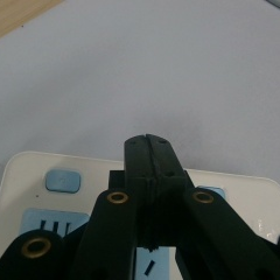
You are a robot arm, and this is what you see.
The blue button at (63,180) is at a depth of 14 cm.
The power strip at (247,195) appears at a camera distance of 15 cm.
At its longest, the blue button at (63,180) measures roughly 2 cm.
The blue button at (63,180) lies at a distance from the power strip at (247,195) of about 11 cm.
